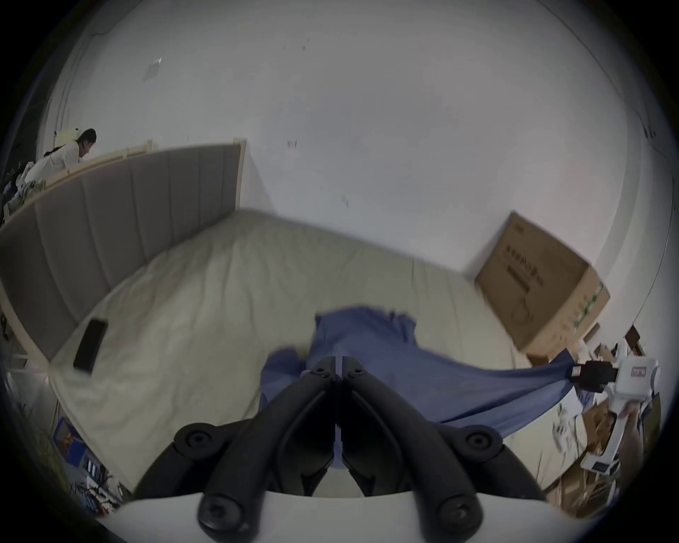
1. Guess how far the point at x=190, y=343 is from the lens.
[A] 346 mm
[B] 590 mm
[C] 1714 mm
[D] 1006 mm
A
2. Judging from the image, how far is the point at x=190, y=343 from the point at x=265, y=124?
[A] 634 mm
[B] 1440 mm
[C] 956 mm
C
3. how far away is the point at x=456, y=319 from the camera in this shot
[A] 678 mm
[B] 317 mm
A
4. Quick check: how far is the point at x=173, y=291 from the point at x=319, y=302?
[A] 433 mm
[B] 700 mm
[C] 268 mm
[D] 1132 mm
A
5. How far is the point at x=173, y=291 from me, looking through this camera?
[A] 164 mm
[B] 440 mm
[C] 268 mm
B
